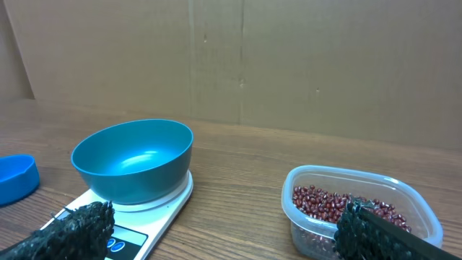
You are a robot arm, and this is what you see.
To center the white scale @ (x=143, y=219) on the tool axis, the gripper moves 11.6 centimeters left and 17.0 centimeters down.
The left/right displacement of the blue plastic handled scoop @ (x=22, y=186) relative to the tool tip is 33.5 centimeters left.
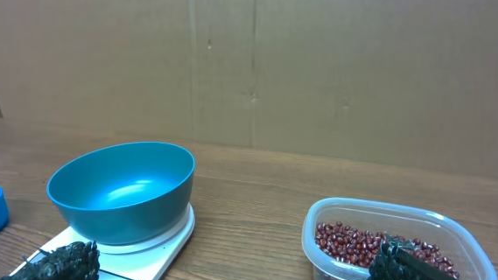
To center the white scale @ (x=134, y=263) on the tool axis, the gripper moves 11.6 centimeters left and 17.0 centimeters down.
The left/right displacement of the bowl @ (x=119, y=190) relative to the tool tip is 17.2 centimeters left.
